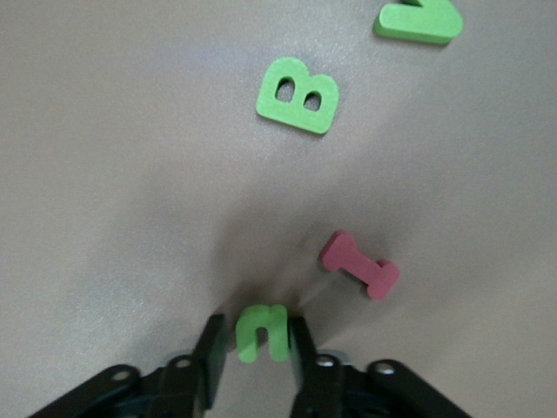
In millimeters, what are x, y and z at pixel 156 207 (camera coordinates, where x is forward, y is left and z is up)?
(149, 55, 1)

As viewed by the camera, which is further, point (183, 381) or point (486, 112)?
point (486, 112)

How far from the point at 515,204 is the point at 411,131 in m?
0.056

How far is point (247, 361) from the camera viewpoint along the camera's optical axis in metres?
0.151

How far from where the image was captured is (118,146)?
145mm

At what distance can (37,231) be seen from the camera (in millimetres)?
152

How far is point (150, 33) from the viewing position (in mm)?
137

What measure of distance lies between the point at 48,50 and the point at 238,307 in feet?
0.448

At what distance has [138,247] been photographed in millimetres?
152

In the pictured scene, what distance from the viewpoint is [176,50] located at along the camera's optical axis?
0.138 m

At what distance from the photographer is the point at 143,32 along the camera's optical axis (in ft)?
0.449

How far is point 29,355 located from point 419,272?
0.622 ft

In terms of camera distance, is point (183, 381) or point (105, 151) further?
point (105, 151)

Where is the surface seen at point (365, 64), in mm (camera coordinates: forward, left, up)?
(137, -35, 60)

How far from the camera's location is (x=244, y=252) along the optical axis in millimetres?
151

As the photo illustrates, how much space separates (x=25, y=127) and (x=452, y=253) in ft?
0.637

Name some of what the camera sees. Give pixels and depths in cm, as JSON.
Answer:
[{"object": "small green letter", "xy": [262, 331], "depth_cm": 15.6}]
